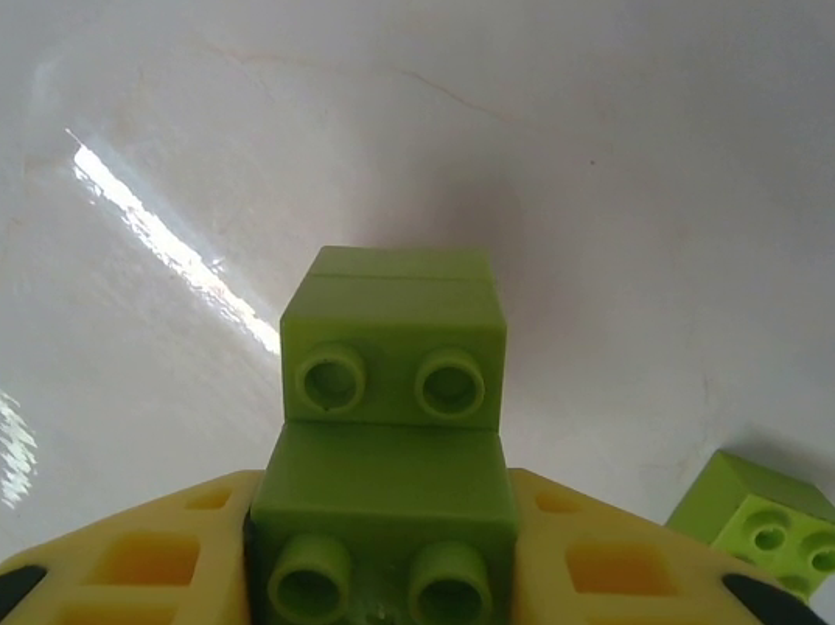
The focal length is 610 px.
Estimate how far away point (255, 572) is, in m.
0.074
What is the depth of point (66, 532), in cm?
20.1
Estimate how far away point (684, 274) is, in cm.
15.4
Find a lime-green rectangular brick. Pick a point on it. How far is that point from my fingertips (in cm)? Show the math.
Where the fingertips would meet: pixel (380, 501), depth ≈ 9.4 cm
Lime-green rectangular brick: pixel (394, 352), depth ≈ 8.8 cm
Forward = object depth - fingertip depth = 8.8 - 9.4 = -0.6 cm
Right of the fingertips ≈ 0.2 cm
Down from the fingertips ≈ -2.4 cm
Distance = sqrt(forward^2 + right^2 + down^2) = sqrt((-0.6)^2 + 0.2^2 + (-2.4)^2) = 2.5 cm
